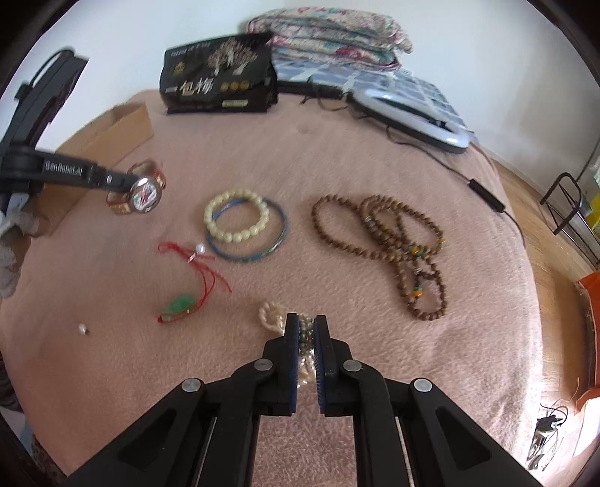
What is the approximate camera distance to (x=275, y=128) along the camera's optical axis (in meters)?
0.299

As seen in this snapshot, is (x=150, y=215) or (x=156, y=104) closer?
(x=150, y=215)

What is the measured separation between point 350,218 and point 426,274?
8.4 centimetres

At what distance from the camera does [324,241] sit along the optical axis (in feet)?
0.621

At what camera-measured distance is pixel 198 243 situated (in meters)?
0.182

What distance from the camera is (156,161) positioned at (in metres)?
0.249

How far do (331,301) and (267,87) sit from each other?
34.8cm

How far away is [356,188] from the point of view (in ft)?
0.753

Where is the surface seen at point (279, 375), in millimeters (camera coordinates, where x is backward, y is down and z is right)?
(-73, 40, -8)

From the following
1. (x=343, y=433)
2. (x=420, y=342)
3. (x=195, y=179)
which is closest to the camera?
(x=343, y=433)

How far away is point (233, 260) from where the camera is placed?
0.175 m

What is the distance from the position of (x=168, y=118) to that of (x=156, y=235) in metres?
0.322

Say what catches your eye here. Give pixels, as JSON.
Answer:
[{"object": "pearl necklace", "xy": [270, 314]}]

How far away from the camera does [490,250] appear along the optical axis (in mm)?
200

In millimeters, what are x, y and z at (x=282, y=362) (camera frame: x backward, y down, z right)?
(-79, 38, -7)

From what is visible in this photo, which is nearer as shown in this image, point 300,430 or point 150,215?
point 300,430

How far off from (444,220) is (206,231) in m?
0.242

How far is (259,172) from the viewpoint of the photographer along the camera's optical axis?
0.773 feet
